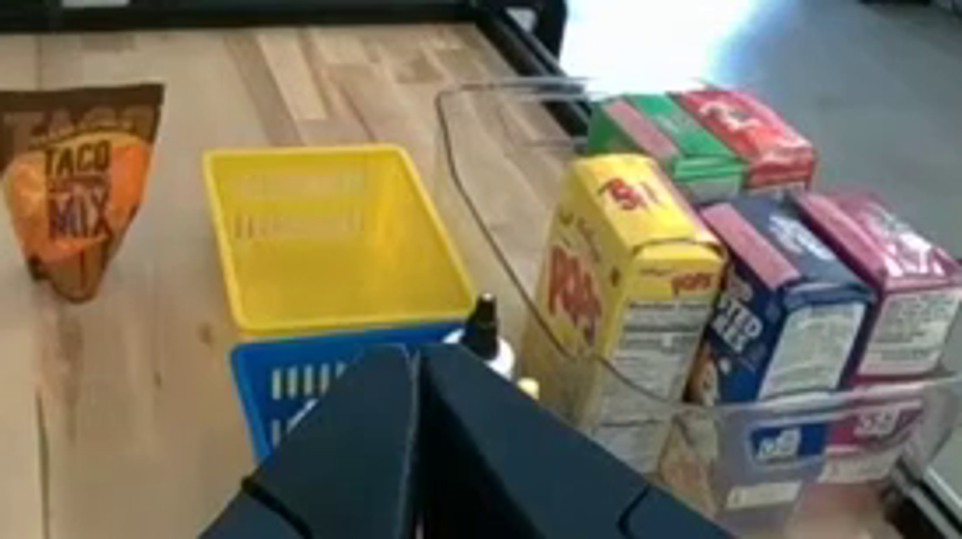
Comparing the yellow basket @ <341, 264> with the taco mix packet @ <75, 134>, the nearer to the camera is the taco mix packet.
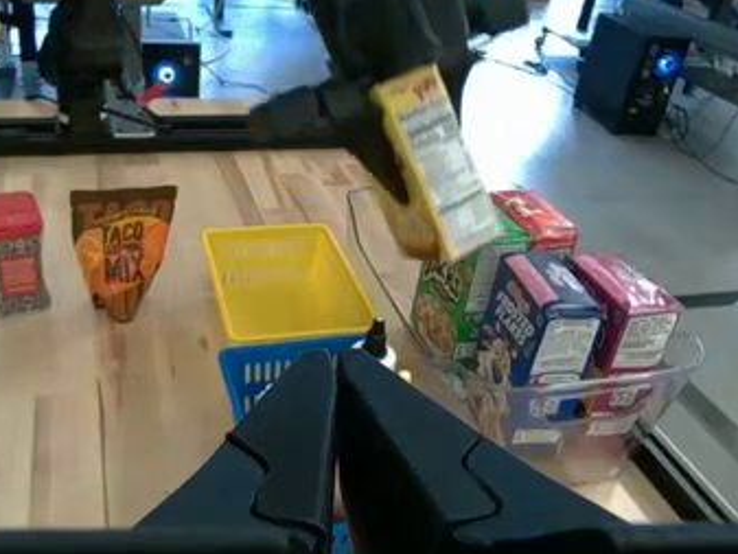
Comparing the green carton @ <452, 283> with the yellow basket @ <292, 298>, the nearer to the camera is the green carton.
